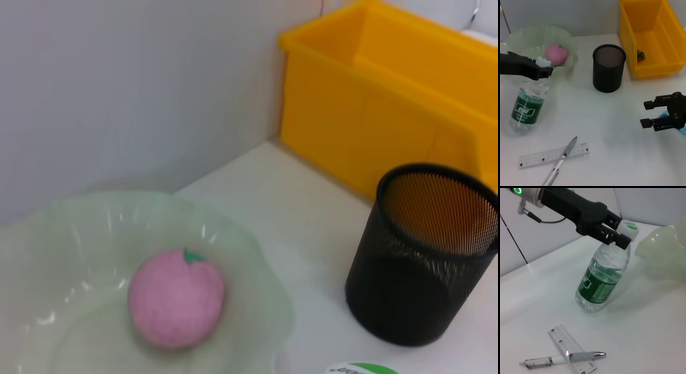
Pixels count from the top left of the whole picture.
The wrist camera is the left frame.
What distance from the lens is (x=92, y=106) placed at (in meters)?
0.32

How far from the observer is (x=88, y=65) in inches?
11.95

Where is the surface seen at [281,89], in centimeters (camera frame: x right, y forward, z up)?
(3.8, 47.5, 10.0)

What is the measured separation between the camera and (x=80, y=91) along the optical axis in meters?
0.31

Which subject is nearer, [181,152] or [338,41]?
[181,152]

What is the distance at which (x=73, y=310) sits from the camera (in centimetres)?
34.3

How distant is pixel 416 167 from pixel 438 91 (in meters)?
0.18

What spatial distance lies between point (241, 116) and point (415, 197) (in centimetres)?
18.2

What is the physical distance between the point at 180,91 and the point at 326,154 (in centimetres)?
16.3

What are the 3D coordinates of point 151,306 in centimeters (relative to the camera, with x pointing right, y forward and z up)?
(-5.7, 29.6, -7.3)

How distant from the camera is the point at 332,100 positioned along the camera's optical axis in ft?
1.38

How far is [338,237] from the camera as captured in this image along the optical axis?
0.41 meters

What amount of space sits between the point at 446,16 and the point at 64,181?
0.59m

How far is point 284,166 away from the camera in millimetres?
478

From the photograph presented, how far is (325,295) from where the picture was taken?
370mm

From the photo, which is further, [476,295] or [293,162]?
[293,162]

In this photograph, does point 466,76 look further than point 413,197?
Yes
